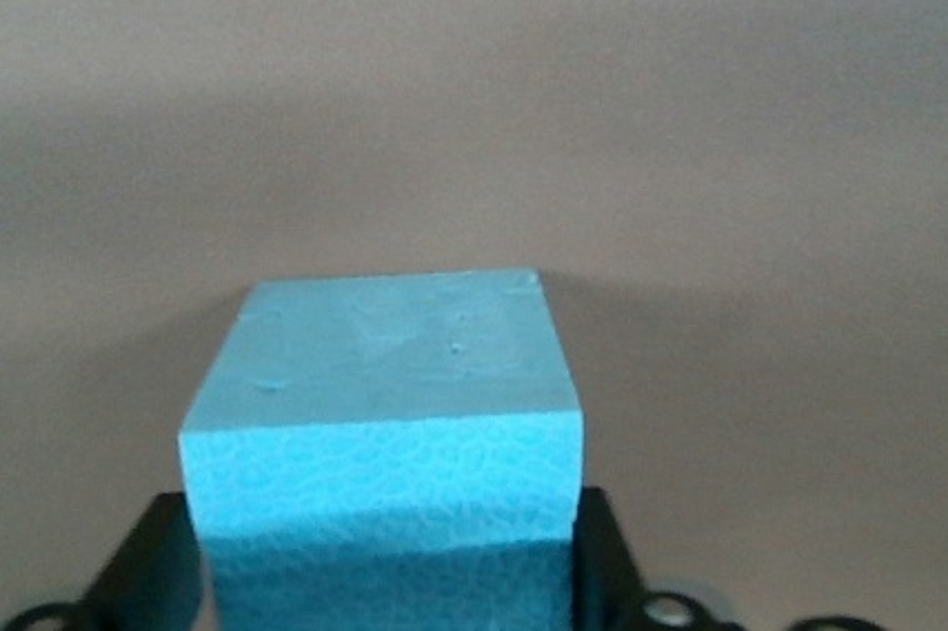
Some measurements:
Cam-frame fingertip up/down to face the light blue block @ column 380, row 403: Up
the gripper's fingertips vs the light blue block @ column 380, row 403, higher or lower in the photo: Lower
